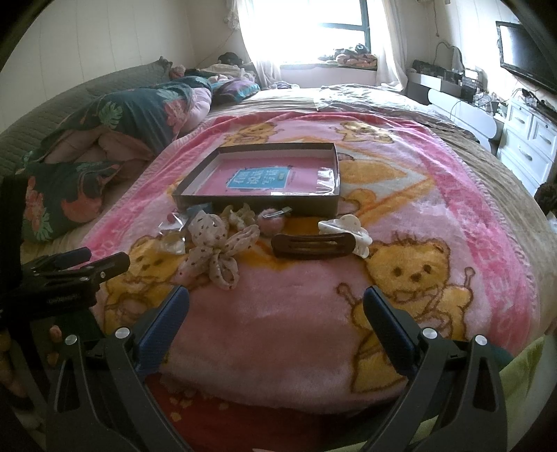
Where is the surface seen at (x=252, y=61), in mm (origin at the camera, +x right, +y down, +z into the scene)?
(-307, -2133, 2096)

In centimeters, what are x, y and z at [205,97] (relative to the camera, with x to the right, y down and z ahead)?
(-40.3, -74.9, 100.6)

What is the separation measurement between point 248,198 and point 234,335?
0.204m

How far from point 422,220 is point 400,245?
0.085 m

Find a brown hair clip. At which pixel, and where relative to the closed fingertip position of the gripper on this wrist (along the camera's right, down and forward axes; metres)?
(313, 246), offset (0.046, -0.014, 0.140)

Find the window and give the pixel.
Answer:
(313, 24)

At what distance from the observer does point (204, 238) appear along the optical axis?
0.896 ft

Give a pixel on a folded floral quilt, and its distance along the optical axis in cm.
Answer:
[115,138], 52.6 cm

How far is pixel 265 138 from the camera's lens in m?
0.632

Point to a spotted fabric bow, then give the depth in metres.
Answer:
(218, 250), 0.271 metres

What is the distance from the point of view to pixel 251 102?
1.206 meters

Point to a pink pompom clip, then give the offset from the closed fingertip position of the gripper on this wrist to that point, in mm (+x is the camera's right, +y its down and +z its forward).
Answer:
[269,218], offset (-10, -50, 167)

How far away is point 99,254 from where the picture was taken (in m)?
0.327

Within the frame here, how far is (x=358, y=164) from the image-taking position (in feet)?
1.473

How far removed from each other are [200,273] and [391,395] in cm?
27.8

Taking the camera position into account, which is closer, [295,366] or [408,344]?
[408,344]

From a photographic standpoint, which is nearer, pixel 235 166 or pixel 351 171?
pixel 351 171

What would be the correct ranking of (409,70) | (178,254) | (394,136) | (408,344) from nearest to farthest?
(408,344)
(178,254)
(394,136)
(409,70)

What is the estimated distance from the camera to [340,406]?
0.551 feet

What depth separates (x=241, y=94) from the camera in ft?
4.115

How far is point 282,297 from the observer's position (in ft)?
0.772

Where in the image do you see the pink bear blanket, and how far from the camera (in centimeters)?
(285, 306), 22.8 centimeters

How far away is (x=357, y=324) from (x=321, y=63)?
9.985 feet
